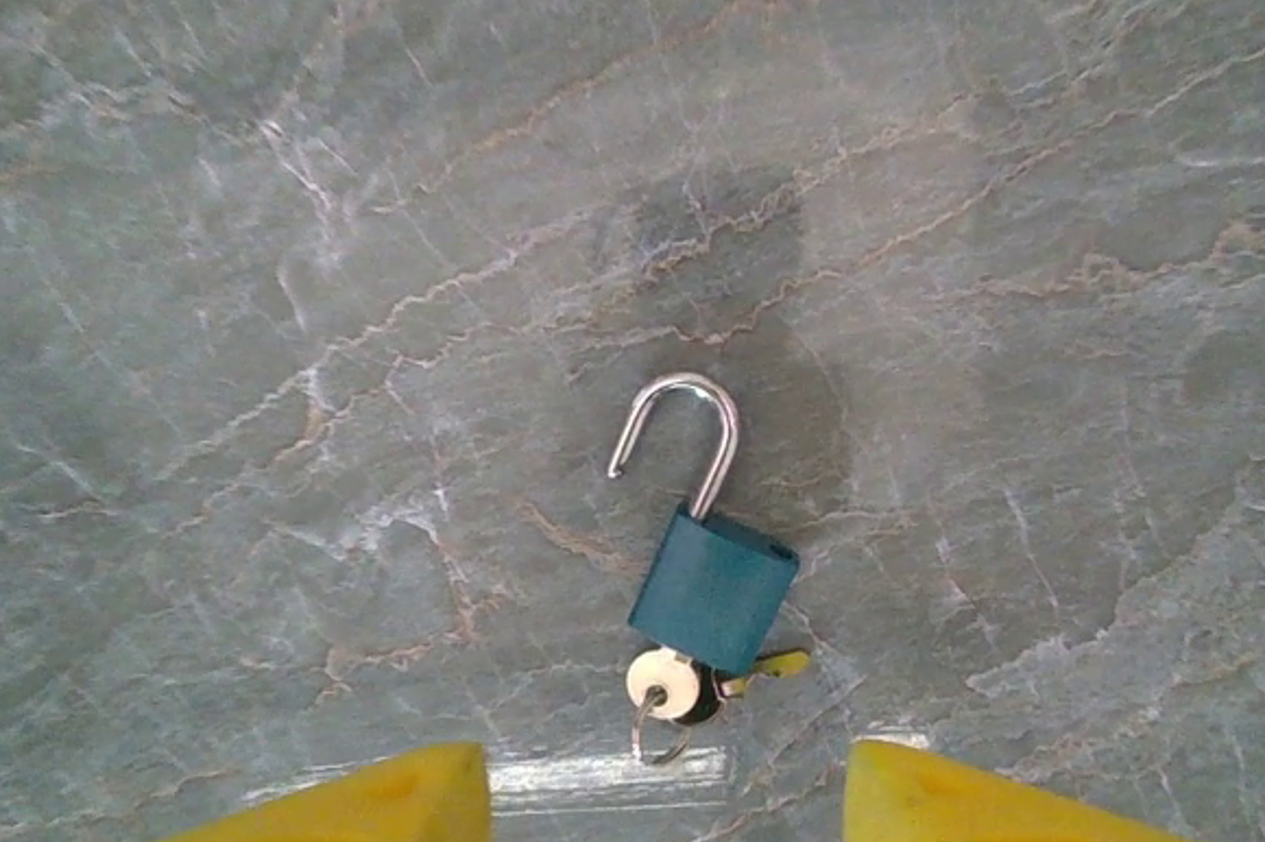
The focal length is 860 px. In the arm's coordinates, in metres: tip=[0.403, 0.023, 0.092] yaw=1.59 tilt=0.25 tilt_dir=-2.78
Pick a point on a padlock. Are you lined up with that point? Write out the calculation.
Padlock: at (716, 583)
Going straight down, the gripper lands at: (698, 581)
Error right in the image: about 0.003 m
Error up in the image: about 0.000 m
Image right, in the arm's axes = (cos(yaw), sin(yaw)) = (cos(1.59), sin(1.59)) = (-0.019, 1.000)
Image up, in the arm's axes = (-sin(yaw), cos(yaw)) = (-1.000, -0.019)
Move = error right * image right + error up * image up = 0.003 * (-0.019, 1.000) + 0.000 * (-1.000, -0.019) = (0.000, 0.003) m
New position = tip + move = (0.403, 0.023) + (0.000, 0.003) = (0.403, 0.026) m
Distance to move = sqrt(0.000^2 + 0.003^2) = 0.003 m
Lined up (within 0.02 m)? 0.003 < 0.02, so yes
